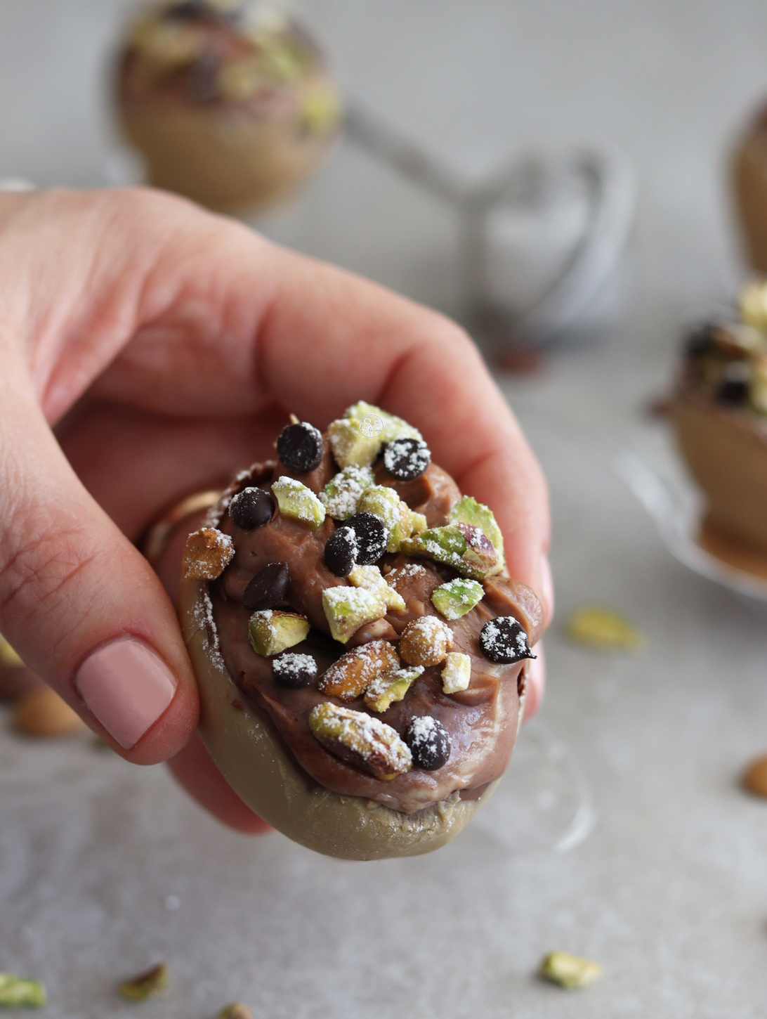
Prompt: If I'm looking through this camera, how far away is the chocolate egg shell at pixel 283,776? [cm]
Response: It's about 20.3 centimetres away.

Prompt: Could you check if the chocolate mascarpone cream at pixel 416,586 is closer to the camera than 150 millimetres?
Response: No.

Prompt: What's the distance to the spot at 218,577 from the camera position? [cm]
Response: That's 21.2 centimetres.

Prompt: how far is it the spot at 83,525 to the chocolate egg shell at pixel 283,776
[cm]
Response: ~4.2 centimetres

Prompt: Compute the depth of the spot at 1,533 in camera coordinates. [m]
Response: About 0.213 metres.

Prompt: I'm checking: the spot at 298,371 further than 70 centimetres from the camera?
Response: No.

